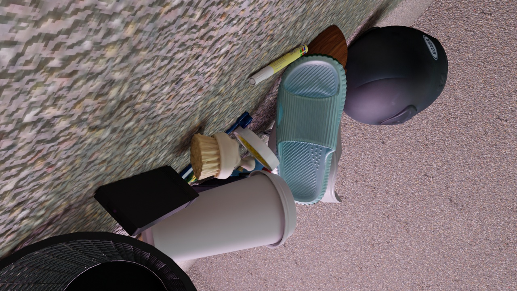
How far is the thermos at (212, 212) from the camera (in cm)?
58.1
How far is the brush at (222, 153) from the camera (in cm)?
56.2
